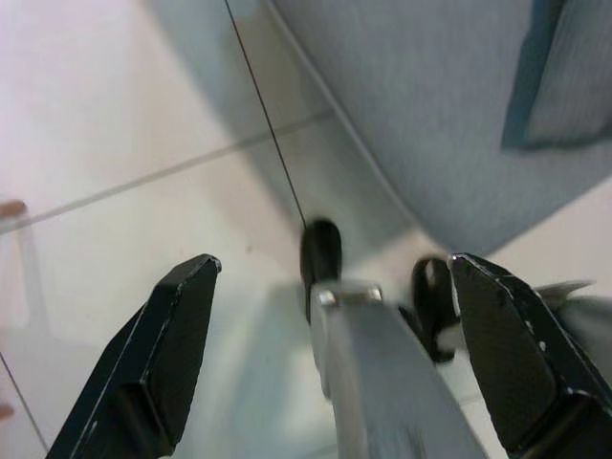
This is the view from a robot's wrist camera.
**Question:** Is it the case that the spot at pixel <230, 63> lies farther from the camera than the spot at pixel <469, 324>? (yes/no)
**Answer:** yes

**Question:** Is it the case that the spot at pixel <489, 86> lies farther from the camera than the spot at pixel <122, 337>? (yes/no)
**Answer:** yes

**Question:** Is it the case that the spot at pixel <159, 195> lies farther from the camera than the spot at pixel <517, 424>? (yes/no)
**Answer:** yes

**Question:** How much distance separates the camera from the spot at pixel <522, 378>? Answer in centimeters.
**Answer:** about 7.7cm

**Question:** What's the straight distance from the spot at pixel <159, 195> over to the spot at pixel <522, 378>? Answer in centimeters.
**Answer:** about 66.3cm

